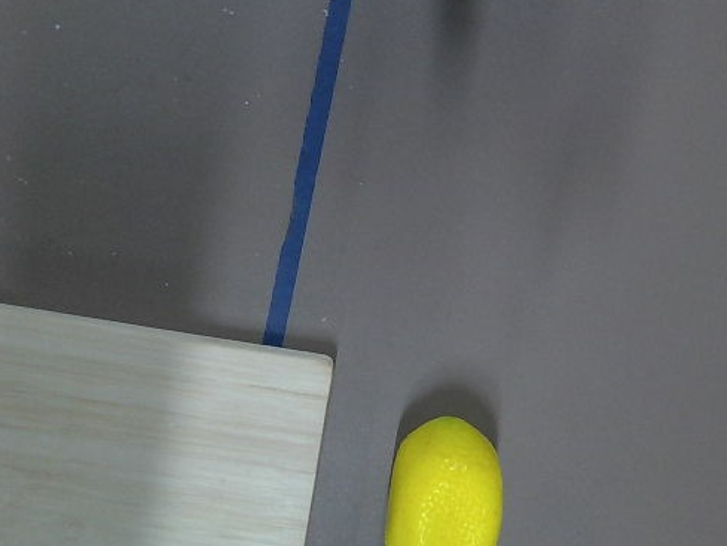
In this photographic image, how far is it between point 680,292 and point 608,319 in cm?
3.9

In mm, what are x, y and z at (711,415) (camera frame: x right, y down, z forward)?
(179, 74, 344)

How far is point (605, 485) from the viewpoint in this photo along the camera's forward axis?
34.6cm

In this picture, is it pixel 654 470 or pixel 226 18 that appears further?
pixel 654 470

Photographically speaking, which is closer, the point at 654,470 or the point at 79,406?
the point at 79,406

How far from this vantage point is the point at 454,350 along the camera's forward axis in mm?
339

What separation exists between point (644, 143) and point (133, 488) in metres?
0.297

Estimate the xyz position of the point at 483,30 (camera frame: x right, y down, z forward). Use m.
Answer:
(0.057, -0.115, 0.327)

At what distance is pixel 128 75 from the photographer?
1.071 feet

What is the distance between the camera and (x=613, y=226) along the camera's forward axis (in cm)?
33.6

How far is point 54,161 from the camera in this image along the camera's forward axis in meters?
0.330

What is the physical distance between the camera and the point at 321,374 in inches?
12.90

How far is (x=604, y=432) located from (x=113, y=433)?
24.0 cm

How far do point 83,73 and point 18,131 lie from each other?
41 mm

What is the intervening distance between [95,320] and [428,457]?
16.7cm

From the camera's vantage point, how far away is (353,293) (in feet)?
1.103

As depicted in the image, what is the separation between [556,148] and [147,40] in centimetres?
19.9

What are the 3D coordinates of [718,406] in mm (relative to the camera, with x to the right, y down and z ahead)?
(183, 69, 344)

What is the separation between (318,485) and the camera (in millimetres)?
343

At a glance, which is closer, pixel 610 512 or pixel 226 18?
pixel 226 18

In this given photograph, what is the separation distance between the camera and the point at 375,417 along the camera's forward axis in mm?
341
